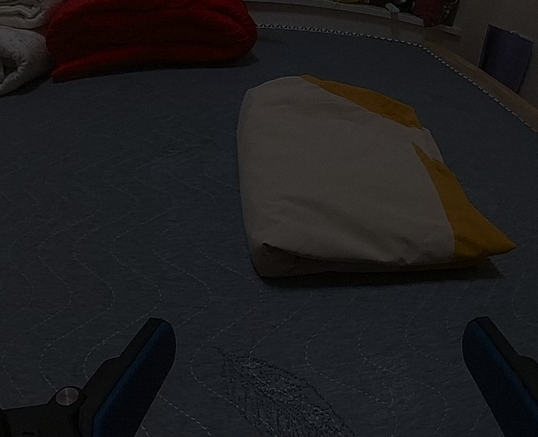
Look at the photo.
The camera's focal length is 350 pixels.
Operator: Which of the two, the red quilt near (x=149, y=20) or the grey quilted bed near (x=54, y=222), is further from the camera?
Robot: the red quilt
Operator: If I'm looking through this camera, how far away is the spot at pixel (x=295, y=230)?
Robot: about 33.4 cm
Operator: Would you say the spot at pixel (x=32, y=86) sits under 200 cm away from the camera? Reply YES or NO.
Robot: YES
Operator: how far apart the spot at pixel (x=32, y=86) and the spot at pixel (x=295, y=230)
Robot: about 91.6 cm
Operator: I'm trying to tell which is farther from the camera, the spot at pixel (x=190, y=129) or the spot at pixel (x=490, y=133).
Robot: the spot at pixel (x=490, y=133)
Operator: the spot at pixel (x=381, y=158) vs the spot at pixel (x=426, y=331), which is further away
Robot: the spot at pixel (x=381, y=158)
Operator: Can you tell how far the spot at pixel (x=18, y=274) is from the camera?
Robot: about 34.2 cm
